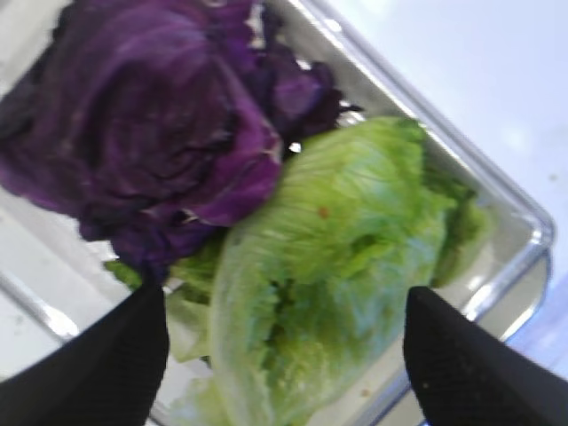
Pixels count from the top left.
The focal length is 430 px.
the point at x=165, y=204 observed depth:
0.15 meters.
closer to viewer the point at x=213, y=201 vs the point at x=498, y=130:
The point at x=213, y=201.
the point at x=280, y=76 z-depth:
0.15 meters.
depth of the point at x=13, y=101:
0.17 meters.
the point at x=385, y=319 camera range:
0.15 meters.
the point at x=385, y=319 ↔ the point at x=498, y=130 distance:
0.10 meters.
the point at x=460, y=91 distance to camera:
0.19 meters.
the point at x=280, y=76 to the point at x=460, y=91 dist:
0.08 meters.
